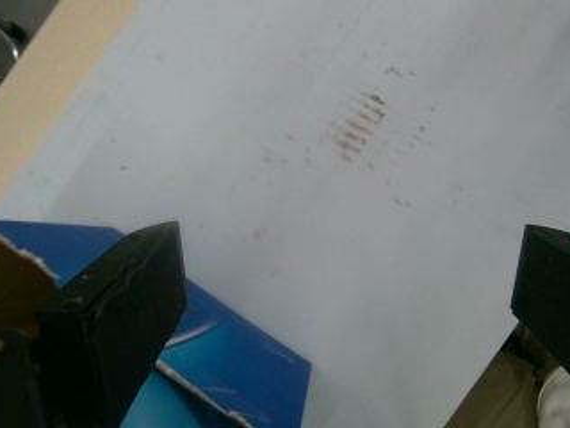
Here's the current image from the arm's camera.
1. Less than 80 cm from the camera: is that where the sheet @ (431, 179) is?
Yes.
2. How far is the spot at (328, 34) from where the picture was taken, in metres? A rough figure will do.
0.39 m.
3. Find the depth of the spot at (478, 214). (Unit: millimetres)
370 mm.
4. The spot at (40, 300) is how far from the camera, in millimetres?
371 mm.
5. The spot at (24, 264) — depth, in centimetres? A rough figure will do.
33 cm.
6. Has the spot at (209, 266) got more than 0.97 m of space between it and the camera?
No.
